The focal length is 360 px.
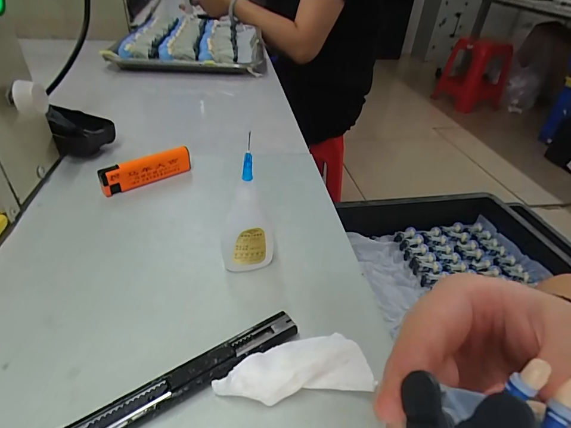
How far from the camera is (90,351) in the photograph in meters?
0.194

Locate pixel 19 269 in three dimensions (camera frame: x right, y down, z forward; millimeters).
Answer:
(-177, 37, 239)

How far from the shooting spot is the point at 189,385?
175mm

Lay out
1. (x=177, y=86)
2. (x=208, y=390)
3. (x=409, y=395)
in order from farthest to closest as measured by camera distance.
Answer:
(x=177, y=86) → (x=208, y=390) → (x=409, y=395)

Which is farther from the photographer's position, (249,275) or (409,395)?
(249,275)

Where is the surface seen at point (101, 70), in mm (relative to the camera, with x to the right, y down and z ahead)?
(-289, -225, 563)

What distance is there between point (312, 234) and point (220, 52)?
1.378 ft

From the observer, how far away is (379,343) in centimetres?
20.4

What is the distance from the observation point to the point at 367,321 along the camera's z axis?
0.218m

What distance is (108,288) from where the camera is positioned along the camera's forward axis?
22.9 centimetres

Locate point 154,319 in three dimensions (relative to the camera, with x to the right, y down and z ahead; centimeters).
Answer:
(-7.7, 6.2, 21.2)

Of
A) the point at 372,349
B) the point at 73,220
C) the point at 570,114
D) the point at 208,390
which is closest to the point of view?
the point at 208,390

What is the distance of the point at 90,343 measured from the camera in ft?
0.650

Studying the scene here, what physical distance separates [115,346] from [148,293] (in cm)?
3.8

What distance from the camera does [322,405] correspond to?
0.179 meters

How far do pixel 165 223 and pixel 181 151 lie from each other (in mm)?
81

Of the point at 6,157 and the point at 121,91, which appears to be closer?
the point at 6,157

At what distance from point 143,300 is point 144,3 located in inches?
36.69

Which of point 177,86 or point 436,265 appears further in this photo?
point 436,265

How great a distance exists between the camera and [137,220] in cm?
28.4

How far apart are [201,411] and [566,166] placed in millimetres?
2468

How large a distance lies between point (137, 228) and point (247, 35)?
0.662 meters

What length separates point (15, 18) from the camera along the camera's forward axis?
2.259 feet
